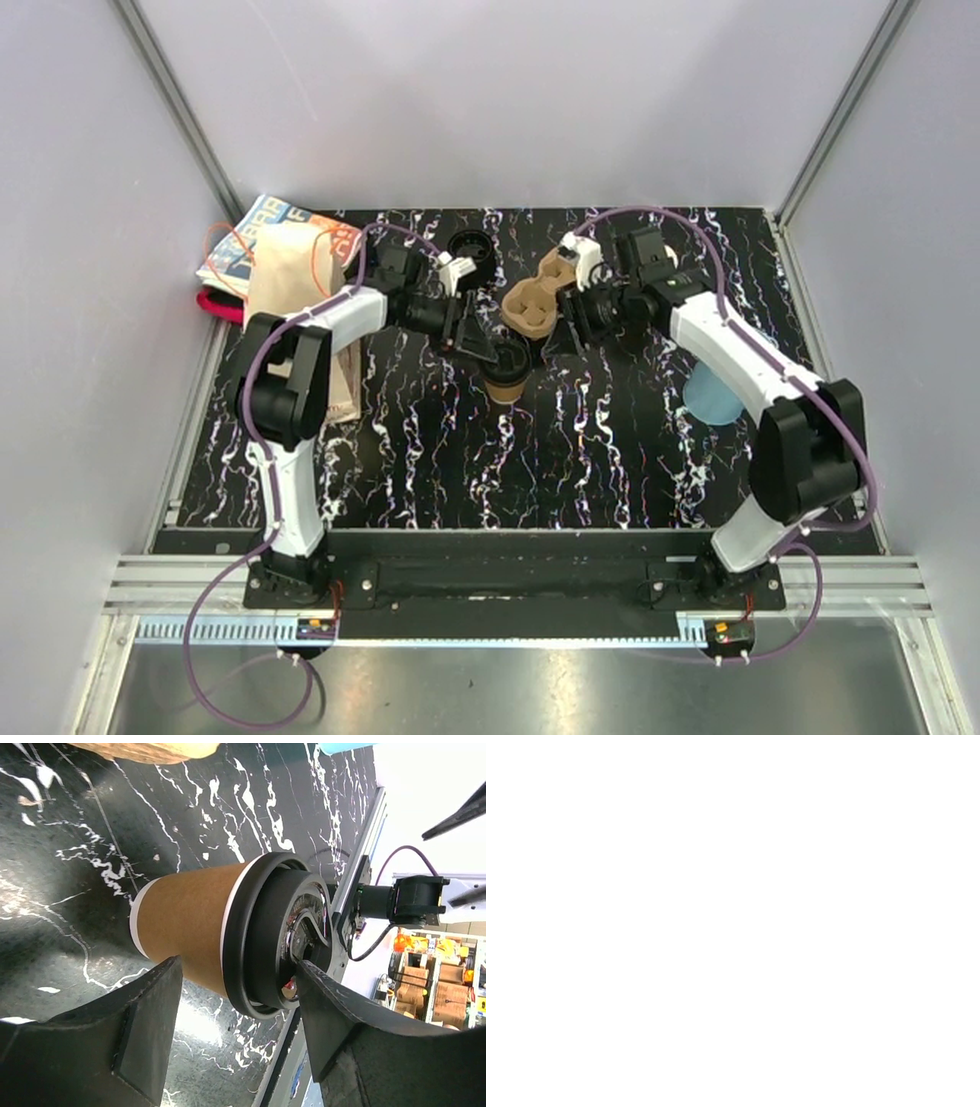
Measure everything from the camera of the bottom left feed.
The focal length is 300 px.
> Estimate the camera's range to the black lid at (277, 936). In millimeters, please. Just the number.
122
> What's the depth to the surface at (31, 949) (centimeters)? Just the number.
14.7
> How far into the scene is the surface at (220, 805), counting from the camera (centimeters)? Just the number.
24.7
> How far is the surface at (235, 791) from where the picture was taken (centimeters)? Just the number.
26.0
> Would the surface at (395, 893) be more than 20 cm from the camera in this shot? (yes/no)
Yes
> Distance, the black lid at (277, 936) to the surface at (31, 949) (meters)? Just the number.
0.123
